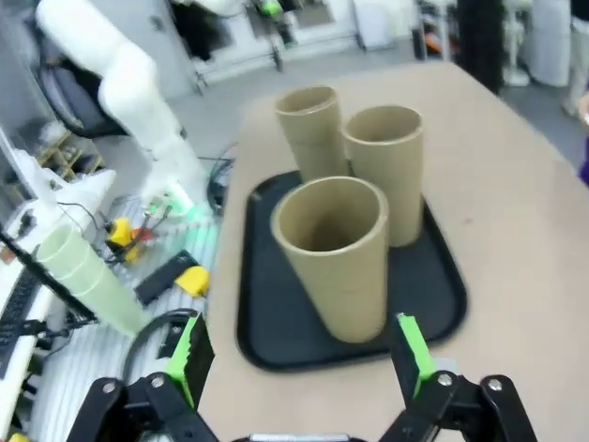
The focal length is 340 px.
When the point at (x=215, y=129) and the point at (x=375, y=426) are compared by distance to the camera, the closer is the point at (x=375, y=426).
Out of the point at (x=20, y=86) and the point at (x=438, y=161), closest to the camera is the point at (x=438, y=161).
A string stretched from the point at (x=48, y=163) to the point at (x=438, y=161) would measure 3.24 meters.
